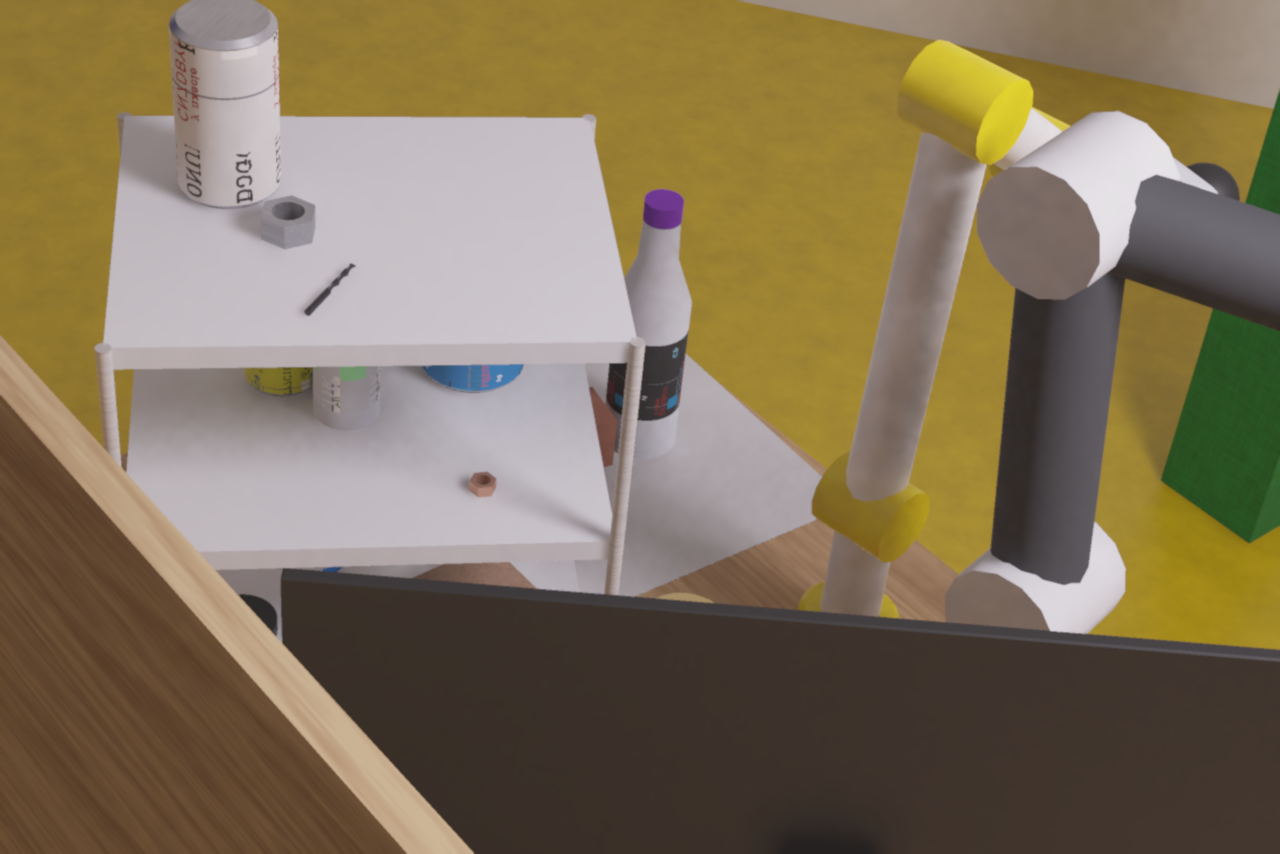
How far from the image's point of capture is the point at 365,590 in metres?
1.010

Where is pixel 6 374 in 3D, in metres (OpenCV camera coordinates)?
(-0.289, -0.024, 1.008)

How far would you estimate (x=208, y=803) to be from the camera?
0.968m

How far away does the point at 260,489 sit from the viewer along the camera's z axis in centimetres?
145.4

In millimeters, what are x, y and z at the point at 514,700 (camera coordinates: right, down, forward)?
(-60, 130, 1052)

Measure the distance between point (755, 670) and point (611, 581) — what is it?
432mm

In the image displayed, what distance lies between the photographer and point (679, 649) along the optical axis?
3.372ft

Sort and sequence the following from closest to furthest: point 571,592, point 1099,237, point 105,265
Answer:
point 571,592 < point 1099,237 < point 105,265

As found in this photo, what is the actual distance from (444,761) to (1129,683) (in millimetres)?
331

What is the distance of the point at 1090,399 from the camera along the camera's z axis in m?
1.326

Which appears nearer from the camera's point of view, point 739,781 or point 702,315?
point 739,781

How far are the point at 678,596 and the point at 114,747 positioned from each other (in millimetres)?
525

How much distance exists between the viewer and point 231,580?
1620 mm

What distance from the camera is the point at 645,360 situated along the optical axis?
1730 mm

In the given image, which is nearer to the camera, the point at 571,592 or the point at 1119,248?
the point at 571,592

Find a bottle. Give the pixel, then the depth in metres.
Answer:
(657, 325), 1.709 metres

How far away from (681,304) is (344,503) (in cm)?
37.5

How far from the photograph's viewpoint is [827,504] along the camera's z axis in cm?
155.0
